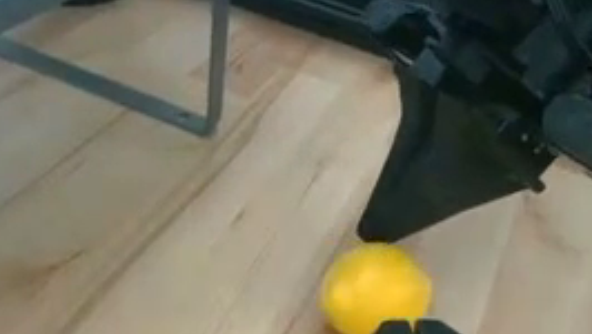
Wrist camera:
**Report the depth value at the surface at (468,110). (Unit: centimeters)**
That's 29.0 cm.

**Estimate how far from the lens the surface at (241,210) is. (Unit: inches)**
Maybe 14.7 in.

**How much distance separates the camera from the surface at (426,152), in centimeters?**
It's 30.7 cm away.

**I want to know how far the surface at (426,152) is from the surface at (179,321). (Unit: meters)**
That's roughly 0.129 m.

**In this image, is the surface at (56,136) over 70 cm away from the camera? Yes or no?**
No

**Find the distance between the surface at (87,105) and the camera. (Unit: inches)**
The camera is 16.9 in from the surface at (87,105).

